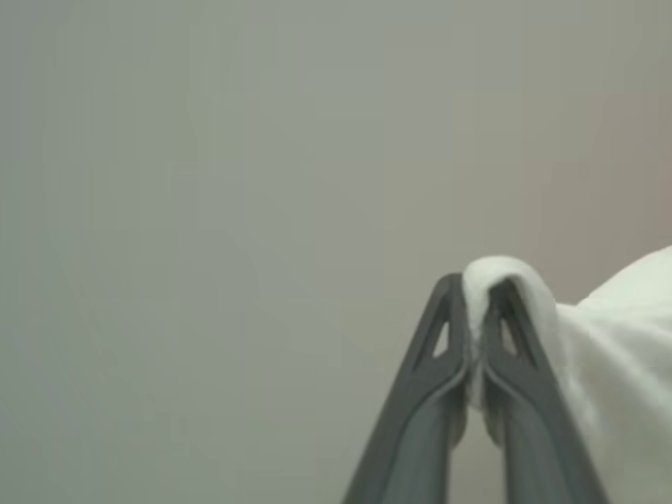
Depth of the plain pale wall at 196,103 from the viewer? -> approximately 14.4 in
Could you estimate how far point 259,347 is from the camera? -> approximately 16.1 in
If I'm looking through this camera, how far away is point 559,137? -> approximately 13.5 in
